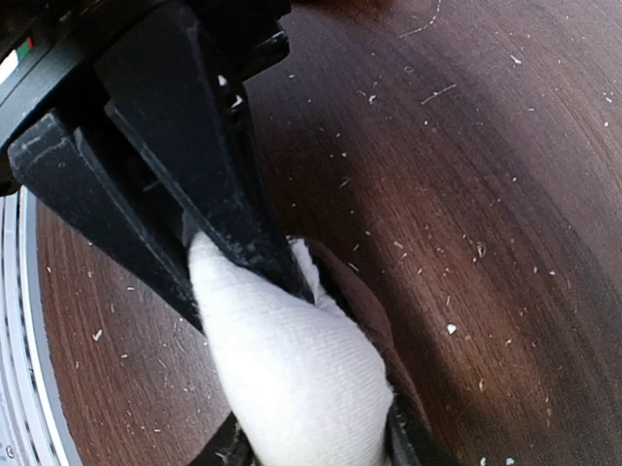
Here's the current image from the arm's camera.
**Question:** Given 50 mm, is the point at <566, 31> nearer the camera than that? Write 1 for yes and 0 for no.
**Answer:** 0

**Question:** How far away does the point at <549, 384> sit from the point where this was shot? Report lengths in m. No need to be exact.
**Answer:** Approximately 0.08 m.

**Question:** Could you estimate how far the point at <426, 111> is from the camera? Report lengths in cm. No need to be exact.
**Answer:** Approximately 12 cm.

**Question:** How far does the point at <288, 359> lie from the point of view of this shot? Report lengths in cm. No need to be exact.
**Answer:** Approximately 7 cm.

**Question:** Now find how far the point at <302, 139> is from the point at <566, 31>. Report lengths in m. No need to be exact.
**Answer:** Approximately 0.15 m.

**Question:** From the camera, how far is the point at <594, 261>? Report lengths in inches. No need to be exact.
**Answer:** Approximately 3 in.

